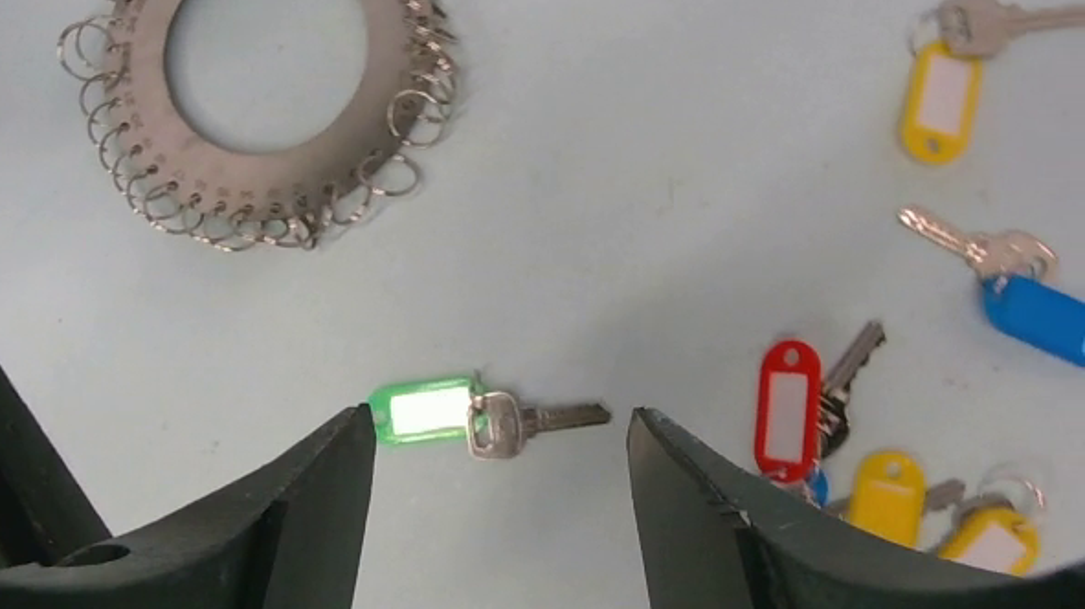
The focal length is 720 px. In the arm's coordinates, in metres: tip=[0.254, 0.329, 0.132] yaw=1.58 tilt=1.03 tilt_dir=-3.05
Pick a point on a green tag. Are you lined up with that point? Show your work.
Green tag: pixel (426, 409)
Going straight down, the gripper lands at: (548, 428)
Error right in the picture ≈ -0.045 m
Error up in the picture ≈ 0.007 m
Picture right, in the arm's axes = (cos(yaw), sin(yaw)) = (cos(1.58), sin(1.58)) = (-0.009, 1.000)
Picture up, in the arm's axes = (-sin(yaw), cos(yaw)) = (-1.000, -0.009)
Move = error right · picture right + error up · picture up = -0.045 · (-0.009, 1.000) + 0.007 · (-1.000, -0.009) = (-0.007, -0.045) m
Target = tip + move = (0.254, 0.329) + (-0.007, -0.045) = (0.247, 0.284) m
Distance to move = √((-0.007)² + (-0.045)²) = 0.046 m
Lined up (within 0.02 m)? 0.046 ≥ 0.02, so no
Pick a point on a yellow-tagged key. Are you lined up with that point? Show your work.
Yellow-tagged key: pixel (944, 85)
Going straight down, the gripper lands at: (548, 428)
Error right in the picture ≈ 0.142 m
Error up in the picture ≈ 0.118 m
Picture right, in the arm's axes = (cos(yaw), sin(yaw)) = (cos(1.58), sin(1.58)) = (-0.009, 1.000)
Picture up, in the arm's axes = (-sin(yaw), cos(yaw)) = (-1.000, -0.009)
Move = error right · picture right + error up · picture up = 0.142 · (-0.009, 1.000) + 0.118 · (-1.000, -0.009) = (-0.119, 0.141) m
Target = tip + move = (0.254, 0.329) + (-0.119, 0.141) = (0.135, 0.470) m
Distance to move = √((-0.119)² + 0.141²) = 0.185 m
Lined up (within 0.02 m)? 0.185 ≥ 0.02, so no
